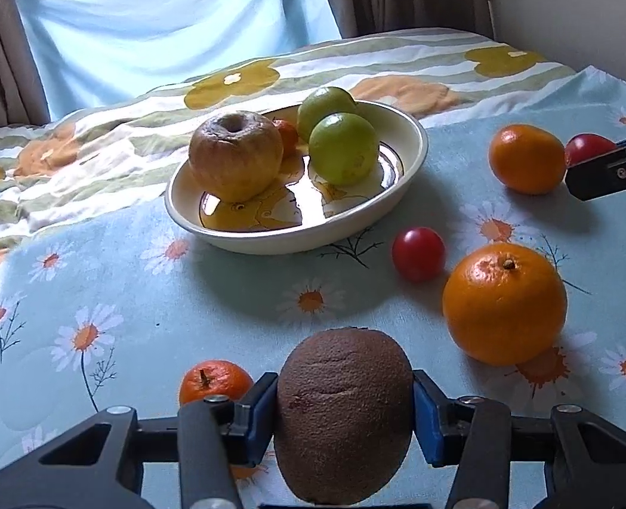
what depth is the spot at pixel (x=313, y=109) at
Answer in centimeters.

approx. 35.1 centimeters

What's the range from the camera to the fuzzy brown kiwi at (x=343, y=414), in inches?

approx. 4.5 inches

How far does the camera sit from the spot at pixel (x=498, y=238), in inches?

approx. 10.5 inches

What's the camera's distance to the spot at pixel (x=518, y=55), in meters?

approx. 0.942 meters

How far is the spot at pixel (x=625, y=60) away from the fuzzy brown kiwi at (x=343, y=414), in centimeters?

approx. 112.0 centimeters

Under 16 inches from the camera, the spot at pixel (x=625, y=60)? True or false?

false

